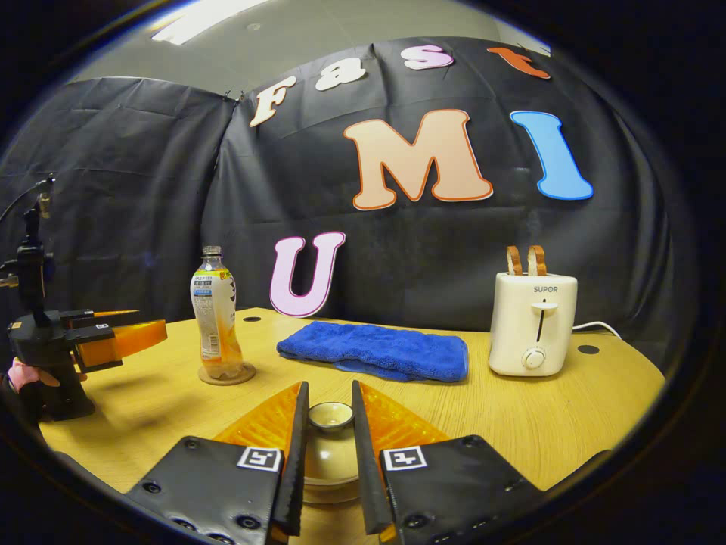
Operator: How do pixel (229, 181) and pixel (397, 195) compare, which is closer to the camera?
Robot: pixel (397, 195)
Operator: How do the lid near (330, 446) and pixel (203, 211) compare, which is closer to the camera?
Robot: the lid near (330, 446)
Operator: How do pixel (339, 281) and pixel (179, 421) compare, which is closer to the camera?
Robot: pixel (179, 421)
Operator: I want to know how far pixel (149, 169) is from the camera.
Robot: approximately 69.2 cm
